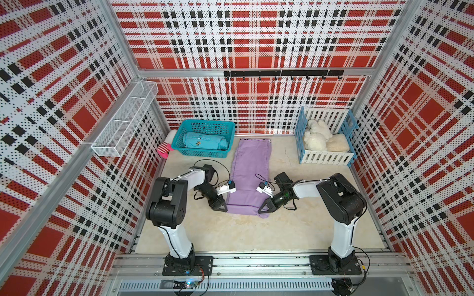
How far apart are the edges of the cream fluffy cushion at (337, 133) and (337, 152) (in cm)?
13.8
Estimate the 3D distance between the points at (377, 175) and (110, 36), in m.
1.397
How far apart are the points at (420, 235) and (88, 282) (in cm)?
124.7
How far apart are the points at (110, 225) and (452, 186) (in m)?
1.258
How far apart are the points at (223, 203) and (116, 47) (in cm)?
83.4
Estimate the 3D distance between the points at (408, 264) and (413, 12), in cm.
102.9
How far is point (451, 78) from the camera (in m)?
0.593
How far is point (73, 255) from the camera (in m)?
0.590
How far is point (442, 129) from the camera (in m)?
0.622
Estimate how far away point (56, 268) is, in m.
0.541
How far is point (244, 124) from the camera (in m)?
1.239
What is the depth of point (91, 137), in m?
0.634
